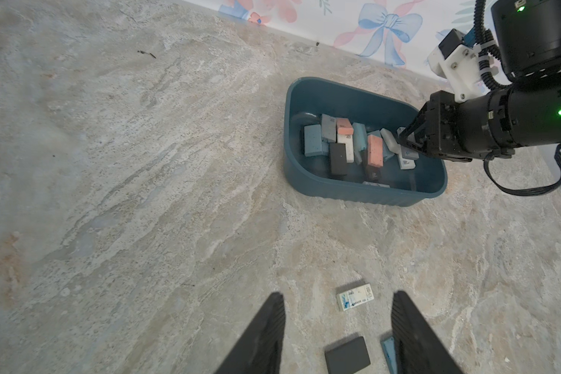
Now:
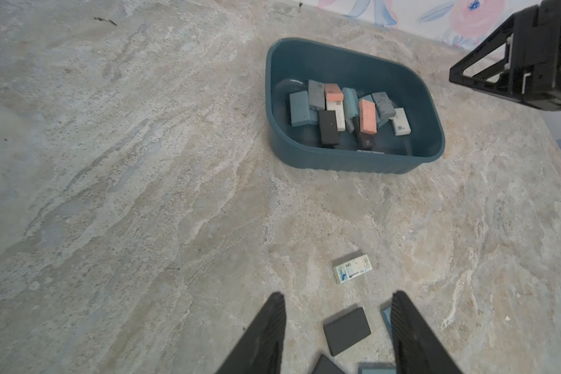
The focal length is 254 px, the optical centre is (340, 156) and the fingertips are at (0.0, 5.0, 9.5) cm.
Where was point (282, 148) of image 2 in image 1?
[294, 176]
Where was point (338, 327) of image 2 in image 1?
[339, 355]
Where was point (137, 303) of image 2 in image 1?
[153, 316]
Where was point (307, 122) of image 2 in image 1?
[319, 153]
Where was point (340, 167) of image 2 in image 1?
[347, 197]
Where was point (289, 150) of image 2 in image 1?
[301, 178]
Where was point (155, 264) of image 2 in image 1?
[173, 279]
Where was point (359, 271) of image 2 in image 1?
[361, 300]
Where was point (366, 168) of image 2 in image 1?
[371, 199]
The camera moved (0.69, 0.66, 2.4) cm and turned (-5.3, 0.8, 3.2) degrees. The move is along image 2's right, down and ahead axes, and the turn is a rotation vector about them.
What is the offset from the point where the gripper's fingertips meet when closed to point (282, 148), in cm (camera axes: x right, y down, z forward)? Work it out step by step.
In image 1: (294, 176)
Lens distortion: small
Without the rotation = (294, 176) rotated by (5.3, -0.8, -3.2) degrees = (291, 155)
Parallax in x = 291 − 282 = 9 px, too small to triangulate
Depth by eye ≈ 27.9 cm
Right of the camera = (x − centre x) × depth ÷ focal length = (282 − 340) × 27.9 ÷ 254 = -6.4 cm
Down from the camera = (y − centre y) × depth ÷ focal length = (148 − 156) × 27.9 ÷ 254 = -0.9 cm
Offset = (right, down, depth) − fingertips = (-6.4, -0.9, 27.9) − (0.0, 5.0, 9.5) = (-6.4, -5.9, 18.4) cm
Between the fingers? no
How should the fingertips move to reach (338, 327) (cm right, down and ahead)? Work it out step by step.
In image 1: (339, 355)
Lens distortion: small
Without the rotation = (339, 355) rotated by (5.3, -0.8, -3.2) degrees = (345, 319)
Parallax in y = 319 − 327 = -8 px, too small to triangulate
Depth by eye ≈ 25.1 cm
Right of the camera ≈ -0.1 cm
Down from the camera ≈ 15.8 cm
Offset = (right, down, depth) − fingertips = (-0.1, 15.8, 25.1) − (0.0, 5.0, 9.5) = (-0.1, 10.8, 15.6) cm
Between the fingers? no
